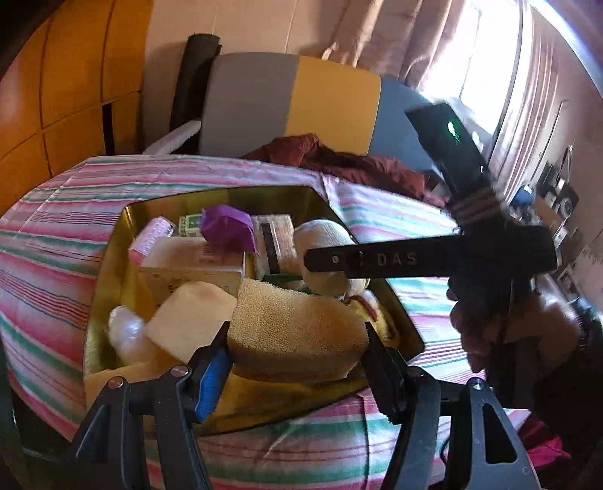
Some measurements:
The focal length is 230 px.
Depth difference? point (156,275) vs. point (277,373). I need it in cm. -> 8
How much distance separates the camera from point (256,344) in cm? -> 9
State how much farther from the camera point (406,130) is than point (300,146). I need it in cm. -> 28
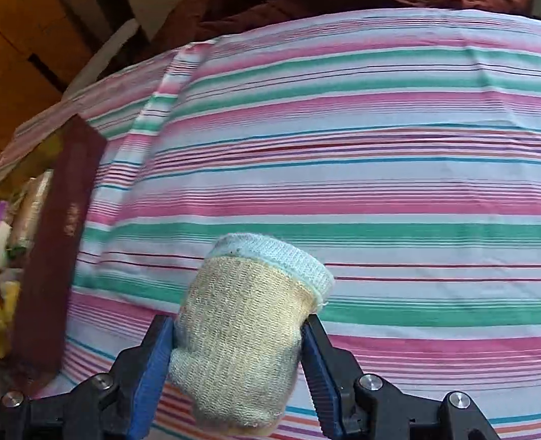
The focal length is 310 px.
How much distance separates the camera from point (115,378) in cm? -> 7
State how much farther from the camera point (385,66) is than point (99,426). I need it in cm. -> 18
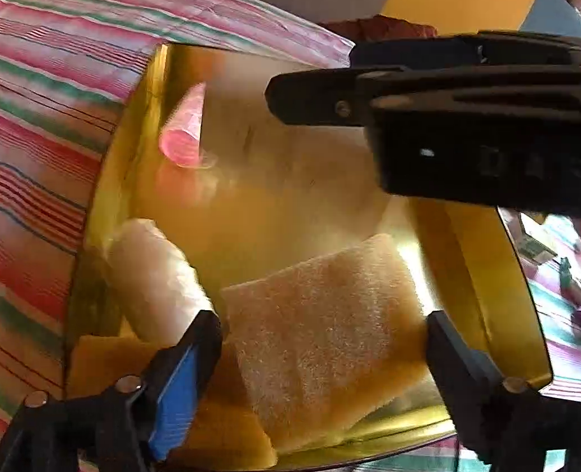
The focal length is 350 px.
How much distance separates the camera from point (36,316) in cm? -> 15
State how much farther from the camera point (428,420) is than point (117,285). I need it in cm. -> 4
